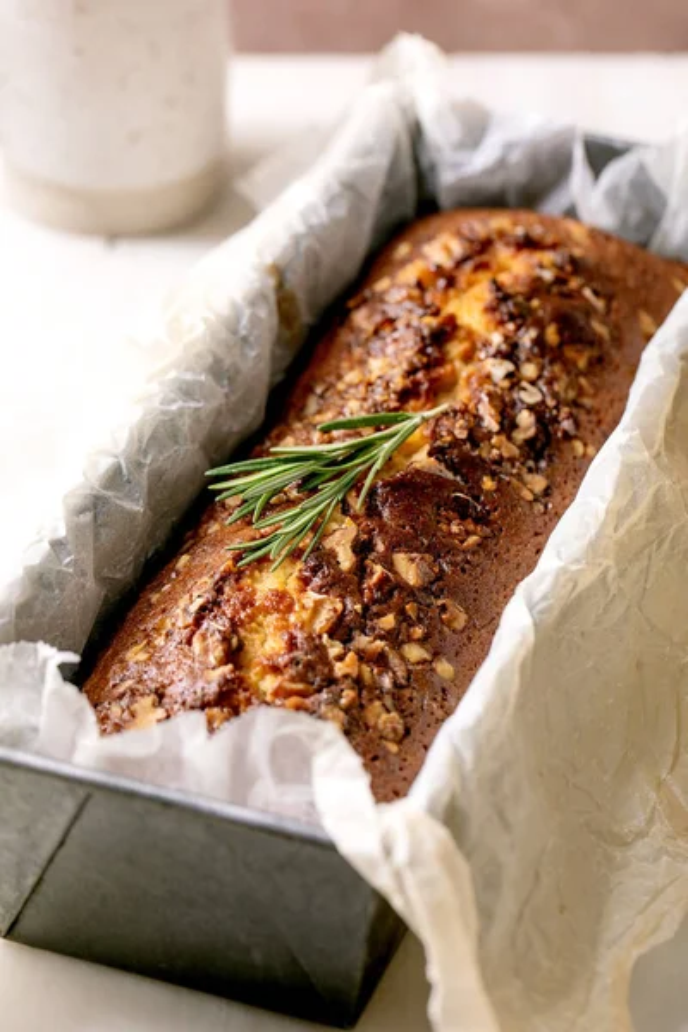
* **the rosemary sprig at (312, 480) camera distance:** 19.1 inches.
